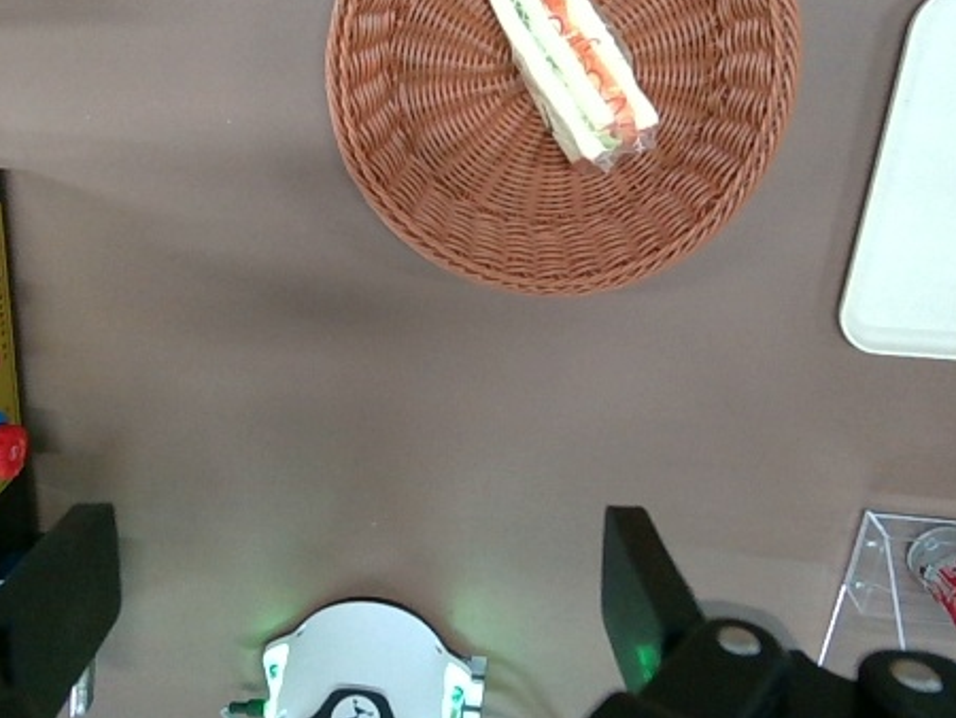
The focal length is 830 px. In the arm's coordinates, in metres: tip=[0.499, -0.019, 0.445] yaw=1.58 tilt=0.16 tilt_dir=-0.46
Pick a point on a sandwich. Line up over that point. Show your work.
Sandwich: at (572, 64)
Going straight down, the gripper lands at: (452, 139)
Offset right in the image: about 0.072 m
Offset up in the image: about 0.058 m
Image right, in the arm's axes = (cos(yaw), sin(yaw)) = (cos(1.58), sin(1.58)) = (-0.009, 1.000)
Image up, in the arm's axes = (-sin(yaw), cos(yaw)) = (-1.000, -0.009)
Move = offset right * image right + offset up * image up = 0.072 * (-0.009, 1.000) + 0.058 * (-1.000, -0.009) = (-0.059, 0.071) m
New position = tip + move = (0.499, -0.019) + (-0.059, 0.071) = (0.440, 0.052) m
Length of the move = sqrt((-0.059)^2 + 0.071^2) = 0.092 m
Lined up before the move (within 0.02 m)? 0.092 >= 0.02, so no
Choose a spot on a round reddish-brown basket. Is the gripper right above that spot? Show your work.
Round reddish-brown basket: at (423, 137)
Going straight down, the gripper lands at: (452, 139)
Offset right in the image: about -0.020 m
Offset up in the image: about 0.002 m
Image right, in the arm's axes = (cos(yaw), sin(yaw)) = (cos(1.58), sin(1.58)) = (-0.009, 1.000)
Image up, in the arm's axes = (-sin(yaw), cos(yaw)) = (-1.000, -0.009)
Move = offset right * image right + offset up * image up = -0.020 * (-0.009, 1.000) + 0.002 * (-1.000, -0.009) = (-0.002, -0.020) m
New position = tip + move = (0.499, -0.019) + (-0.002, -0.020) = (0.497, -0.039) m
Length of the move = sqrt((-0.002)^2 + (-0.020)^2) = 0.02010 m
Lined up (within 0.02 m)? 0.02010 >= 0.02, so no
